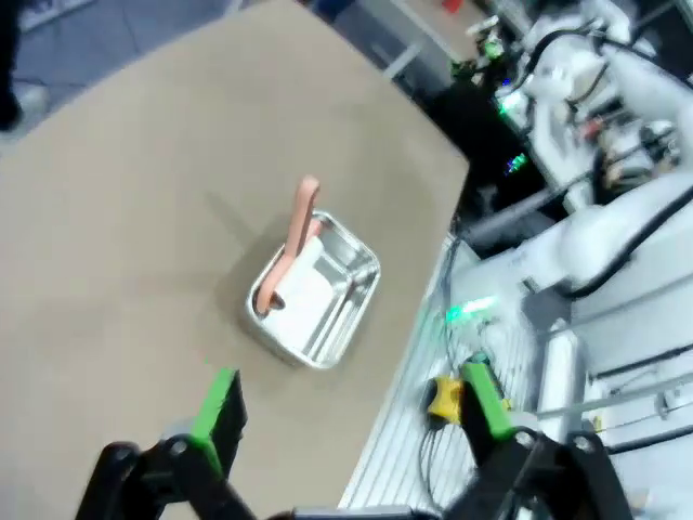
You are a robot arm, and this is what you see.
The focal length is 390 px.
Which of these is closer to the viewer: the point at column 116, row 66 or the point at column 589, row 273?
The point at column 589, row 273
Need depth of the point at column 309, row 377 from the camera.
Approximately 46.8 centimetres
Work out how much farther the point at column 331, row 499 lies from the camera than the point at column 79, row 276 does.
Approximately 7.0 centimetres
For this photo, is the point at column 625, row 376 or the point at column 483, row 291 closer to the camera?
The point at column 483, row 291
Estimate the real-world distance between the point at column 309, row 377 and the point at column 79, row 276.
Approximately 29.2 centimetres
